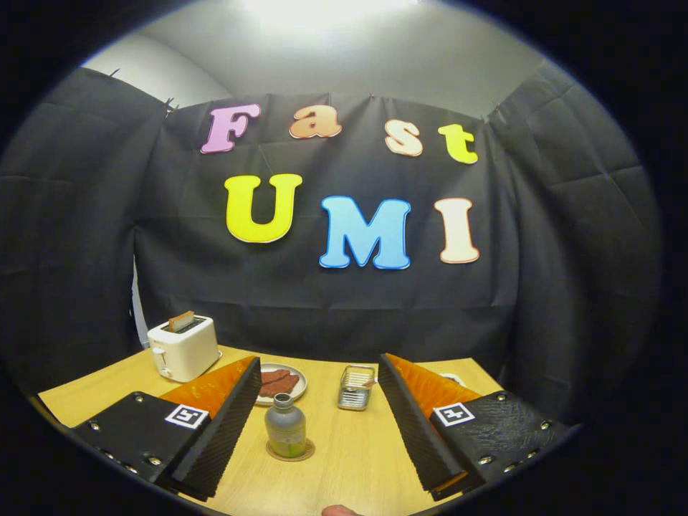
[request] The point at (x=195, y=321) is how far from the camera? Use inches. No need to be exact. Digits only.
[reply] 22
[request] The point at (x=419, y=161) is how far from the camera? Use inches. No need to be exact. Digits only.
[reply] 33
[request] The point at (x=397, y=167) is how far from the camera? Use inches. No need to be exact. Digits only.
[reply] 33
